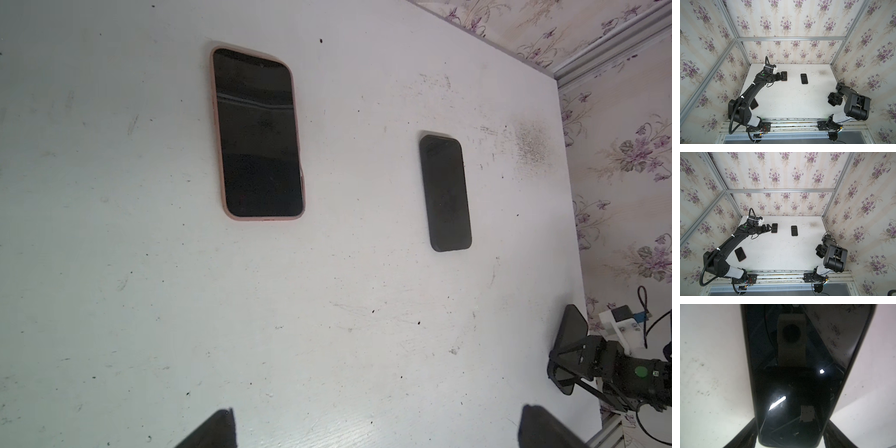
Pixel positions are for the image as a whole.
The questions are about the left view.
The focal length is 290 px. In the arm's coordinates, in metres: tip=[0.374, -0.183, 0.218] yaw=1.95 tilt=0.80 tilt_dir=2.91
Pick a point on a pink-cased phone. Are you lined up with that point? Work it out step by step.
Pink-cased phone: pixel (258, 133)
Where the gripper would land if lowered straight down: (259, 350)
Gap right in the picture ~ -0.015 m
Gap up in the picture ~ 0.189 m
Picture right, in the arm's axes = (cos(yaw), sin(yaw)) = (cos(1.95), sin(1.95)) = (-0.370, 0.929)
Picture up, in the arm's axes = (-sin(yaw), cos(yaw)) = (-0.929, -0.370)
Move = gap right * picture right + gap up * picture up = -0.015 * (-0.370, 0.929) + 0.189 * (-0.929, -0.370) = (-0.170, -0.084) m
Target = tip + move = (0.374, -0.183) + (-0.170, -0.084) = (0.204, -0.267) m
Distance to move = sqrt((-0.170)**2 + (-0.084)**2) = 0.190 m
Lined up (within 0.02 m)? 0.190 >= 0.02, so no
